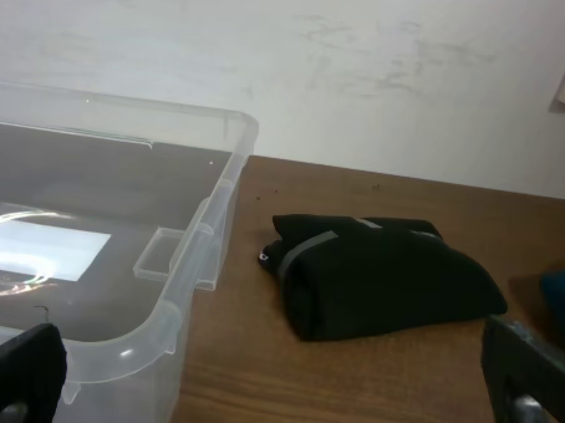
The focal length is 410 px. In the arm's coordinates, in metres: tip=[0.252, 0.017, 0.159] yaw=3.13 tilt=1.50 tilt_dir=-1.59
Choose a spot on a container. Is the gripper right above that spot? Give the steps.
Container: pixel (49, 193)
Going straight down, the gripper lands: below the image
Gap right in the image ≈ -0.209 m
Gap up in the image ≈ 0.308 m
Image right, in the arm's axes = (cos(yaw), sin(yaw)) = (cos(3.13), sin(3.13)) = (-1.000, 0.012)
Image up, in the arm's axes = (-sin(yaw), cos(yaw)) = (-0.012, -1.000)
Move = gap right · image right + gap up · image up = -0.209 · (-1.000, 0.012) + 0.308 · (-0.012, -1.000) = (0.205, -0.311) m
New position = tip + move = (0.252, 0.017) + (0.205, -0.311) = (0.457, -0.294) m
Distance to move = √(0.205² + (-0.311)²) = 0.372 m
Lined up (within 0.02 m)? 0.372 ≥ 0.02, so no
